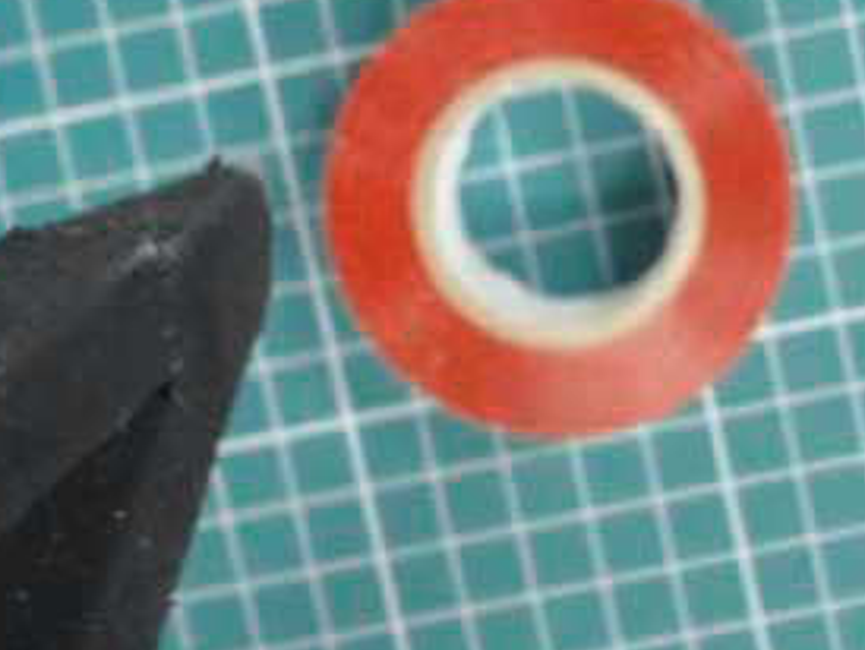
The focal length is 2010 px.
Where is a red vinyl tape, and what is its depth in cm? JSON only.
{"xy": [513, 358], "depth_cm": 26.6}
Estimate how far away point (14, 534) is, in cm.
13.3
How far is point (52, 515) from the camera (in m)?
0.135
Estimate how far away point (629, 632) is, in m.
0.282
